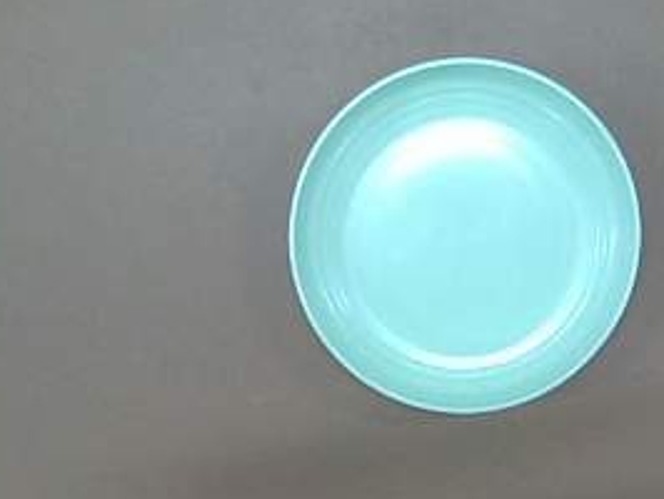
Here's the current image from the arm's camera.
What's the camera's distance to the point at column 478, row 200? approx. 0.565 m
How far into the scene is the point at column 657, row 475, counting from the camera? approx. 0.568 m
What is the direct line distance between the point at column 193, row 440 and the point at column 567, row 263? approx. 0.250 m
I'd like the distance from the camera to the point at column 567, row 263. approx. 0.561 m
